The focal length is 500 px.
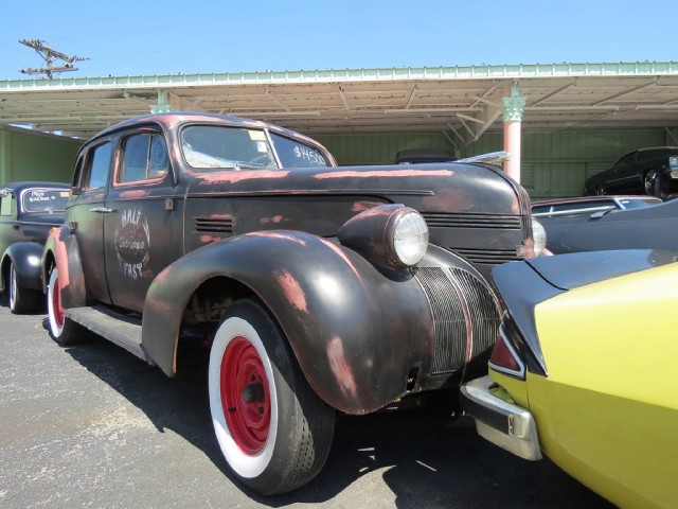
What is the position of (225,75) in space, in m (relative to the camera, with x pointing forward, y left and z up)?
(11.66, 2.67, 4.19)

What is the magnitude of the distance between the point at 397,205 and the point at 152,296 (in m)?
1.43

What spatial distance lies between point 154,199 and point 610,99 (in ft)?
45.1

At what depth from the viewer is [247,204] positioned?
9.24 ft

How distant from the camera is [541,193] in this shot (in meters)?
18.4

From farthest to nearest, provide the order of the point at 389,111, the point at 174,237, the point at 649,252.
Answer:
1. the point at 389,111
2. the point at 174,237
3. the point at 649,252

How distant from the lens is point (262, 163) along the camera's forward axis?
340cm

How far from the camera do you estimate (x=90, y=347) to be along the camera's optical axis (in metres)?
4.58

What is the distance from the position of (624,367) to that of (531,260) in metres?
0.73

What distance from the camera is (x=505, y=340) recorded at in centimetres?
167

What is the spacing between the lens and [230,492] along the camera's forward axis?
2141 millimetres

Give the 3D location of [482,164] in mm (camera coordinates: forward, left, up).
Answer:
(2564, -740, 462)

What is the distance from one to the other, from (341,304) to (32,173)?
20281mm

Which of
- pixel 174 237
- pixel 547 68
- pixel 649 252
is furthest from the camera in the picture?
pixel 547 68

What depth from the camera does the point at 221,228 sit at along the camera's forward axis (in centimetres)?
290

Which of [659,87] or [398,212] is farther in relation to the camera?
[659,87]

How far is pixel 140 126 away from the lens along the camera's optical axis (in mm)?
3559

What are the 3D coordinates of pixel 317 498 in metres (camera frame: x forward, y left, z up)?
(2.07, 0.09, -1.02)

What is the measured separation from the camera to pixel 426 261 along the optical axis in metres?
2.33

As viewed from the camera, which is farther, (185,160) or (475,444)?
(185,160)

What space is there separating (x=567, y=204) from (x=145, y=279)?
5.79m

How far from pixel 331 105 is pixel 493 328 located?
491 inches
